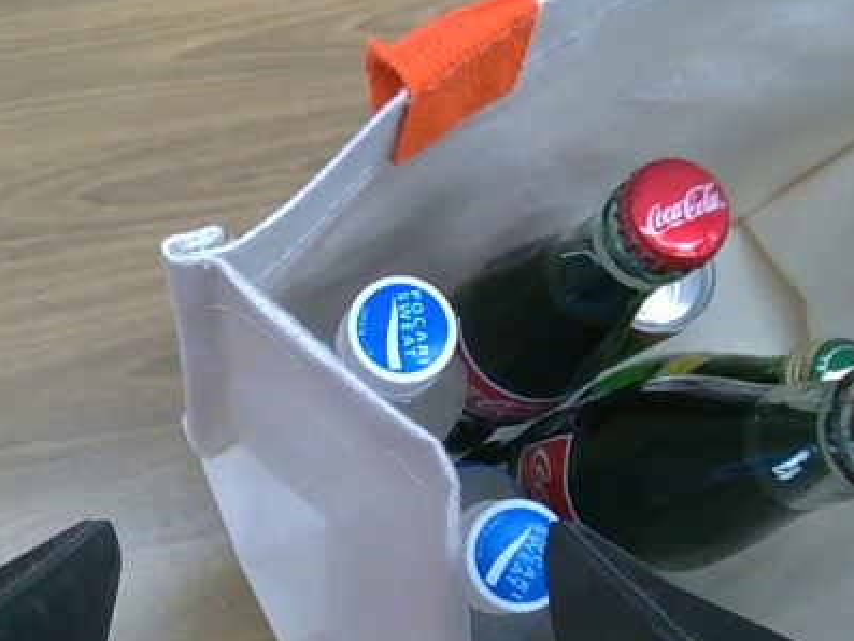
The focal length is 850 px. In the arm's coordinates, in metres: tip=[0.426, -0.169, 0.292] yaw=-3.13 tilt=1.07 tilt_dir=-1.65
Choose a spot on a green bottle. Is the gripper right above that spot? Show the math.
Green bottle: at (820, 360)
Going straight down, the gripper lands at: (261, 576)
Offset right in the image ≈ 0.165 m
Offset up in the image ≈ 0.063 m
Image right, in the arm's axes = (cos(yaw), sin(yaw)) = (cos(-3.13), sin(-3.13)) = (-1.000, -0.012)
Image up, in the arm's axes = (-sin(yaw), cos(yaw)) = (0.012, -1.000)
Move = offset right * image right + offset up * image up = 0.165 * (-1.000, -0.012) + 0.063 * (0.012, -1.000) = (-0.164, -0.065) m
Goal = tip + move = (0.426, -0.169) + (-0.164, -0.065) = (0.262, -0.234) m
Length of the move = sqrt((-0.164)^2 + (-0.065)^2) = 0.176 m
Lined up (within 0.02 m)? 0.176 >= 0.02, so no
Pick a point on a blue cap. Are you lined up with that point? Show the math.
Blue cap: at (504, 547)
Going straight down, the gripper lands at: (261, 576)
Offset right in the image ≈ 0.053 m
Offset up in the image ≈ 0.003 m
Image right, in the arm's axes = (cos(yaw), sin(yaw)) = (cos(-3.13), sin(-3.13)) = (-1.000, -0.012)
Image up, in the arm's axes = (-sin(yaw), cos(yaw)) = (0.012, -1.000)
Move = offset right * image right + offset up * image up = 0.053 * (-1.000, -0.012) + 0.003 * (0.012, -1.000) = (-0.053, -0.004) m
Goal = tip + move = (0.426, -0.169) + (-0.053, -0.004) = (0.373, -0.173) m
Length of the move = sqrt((-0.053)^2 + (-0.004)^2) = 0.053 m
Lined up (within 0.02 m)? 0.053 >= 0.02, so no
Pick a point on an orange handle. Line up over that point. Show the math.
Orange handle: at (457, 63)
Going straight down, the gripper lands at: (261, 576)
Offset right in the image ≈ 0.027 m
Offset up in the image ≈ 0.103 m
Image right, in the arm's axes = (cos(yaw), sin(yaw)) = (cos(-3.13), sin(-3.13)) = (-1.000, -0.012)
Image up, in the arm's axes = (-sin(yaw), cos(yaw)) = (0.012, -1.000)
Move = offset right * image right + offset up * image up = 0.027 * (-1.000, -0.012) + 0.103 * (0.012, -1.000) = (-0.026, -0.103) m
Goal = tip + move = (0.426, -0.169) + (-0.026, -0.103) = (0.400, -0.272) m
Length of the move = sqrt((-0.026)^2 + (-0.103)^2) = 0.106 m
Lined up already (within 0.02 m)? 0.106 >= 0.02, so no
